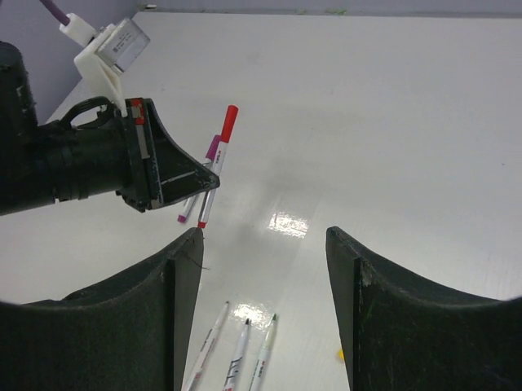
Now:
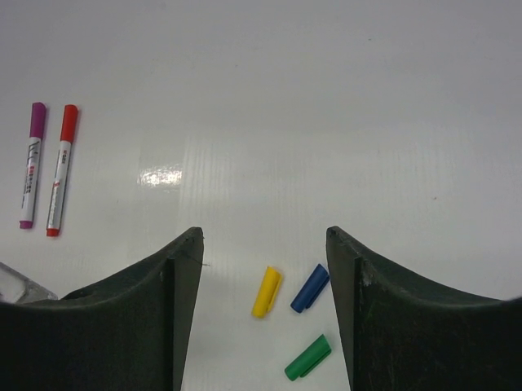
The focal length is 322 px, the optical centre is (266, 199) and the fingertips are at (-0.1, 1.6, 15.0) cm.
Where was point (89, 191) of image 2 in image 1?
[234, 207]
